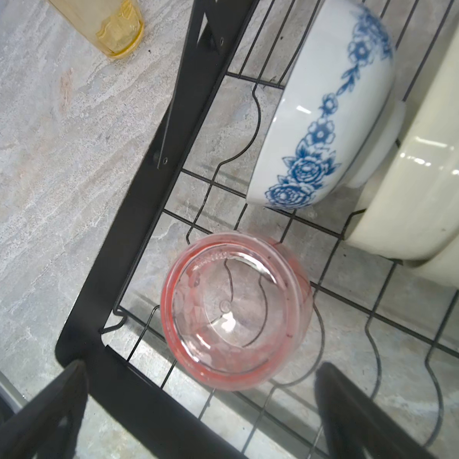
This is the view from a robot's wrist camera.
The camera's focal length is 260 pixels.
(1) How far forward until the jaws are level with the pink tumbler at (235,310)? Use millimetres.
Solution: 24 mm
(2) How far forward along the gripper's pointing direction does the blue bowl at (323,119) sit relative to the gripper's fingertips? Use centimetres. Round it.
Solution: 6 cm
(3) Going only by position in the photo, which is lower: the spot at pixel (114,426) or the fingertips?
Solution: the spot at pixel (114,426)
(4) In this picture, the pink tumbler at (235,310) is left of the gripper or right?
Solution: right
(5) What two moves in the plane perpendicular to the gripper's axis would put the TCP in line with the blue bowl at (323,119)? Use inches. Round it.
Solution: right 2 in / up 3 in
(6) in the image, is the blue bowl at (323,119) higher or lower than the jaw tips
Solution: higher
